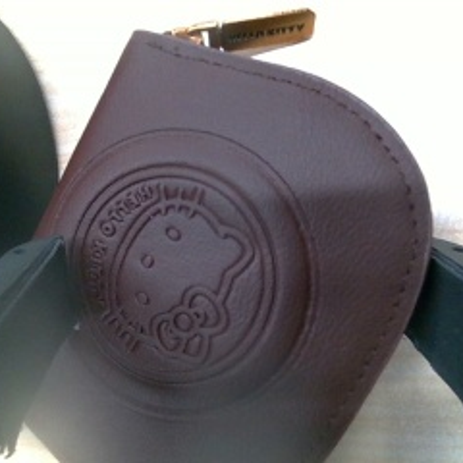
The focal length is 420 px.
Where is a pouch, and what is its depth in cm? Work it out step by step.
Pixel: (222, 261)
Endpoints: (40, 229), (403, 327)
Size in the image = √((403 − 40)² + (327 − 229)²) = 376 px
Actual size ≈ 8.3 cm
Distance from the camera = focal length × actual size / size in the image = 420 × 8.3 / 376 = 9.3 cm
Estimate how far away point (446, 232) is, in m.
0.101
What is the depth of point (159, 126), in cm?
9.2
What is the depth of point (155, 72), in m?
0.093
